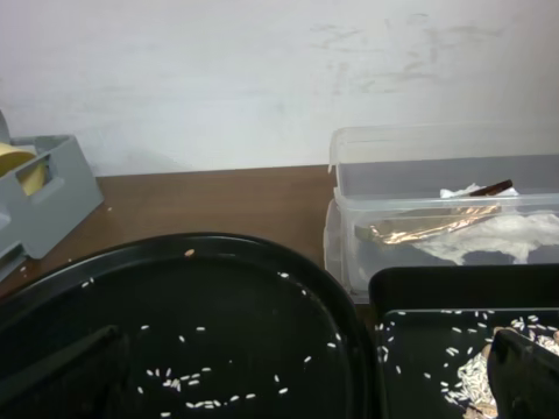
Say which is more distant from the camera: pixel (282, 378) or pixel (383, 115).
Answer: Pixel (383, 115) is the farther one.
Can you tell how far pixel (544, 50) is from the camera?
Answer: Somewhere near 496mm.
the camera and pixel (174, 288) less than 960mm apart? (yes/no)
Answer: Yes
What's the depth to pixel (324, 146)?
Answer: Around 606mm.
